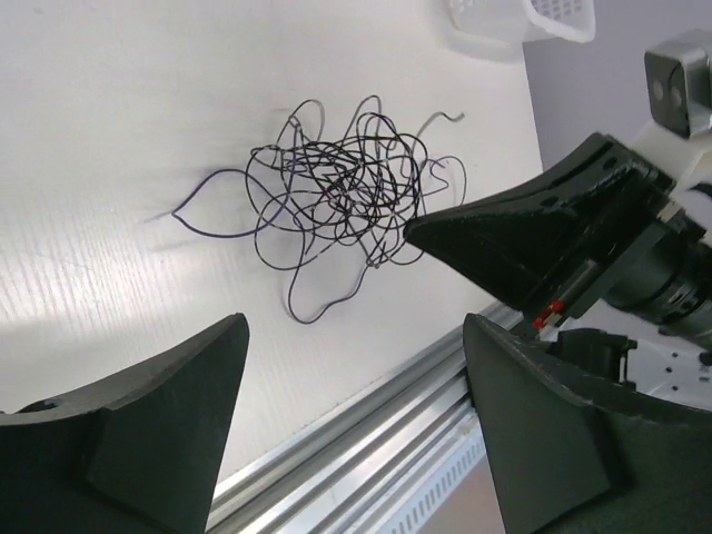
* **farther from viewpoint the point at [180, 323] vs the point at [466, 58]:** The point at [466, 58]
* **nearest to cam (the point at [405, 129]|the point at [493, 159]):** The point at [405, 129]
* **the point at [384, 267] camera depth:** 426 mm
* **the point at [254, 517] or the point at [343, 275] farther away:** The point at [343, 275]
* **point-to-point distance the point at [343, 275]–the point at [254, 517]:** 202 mm
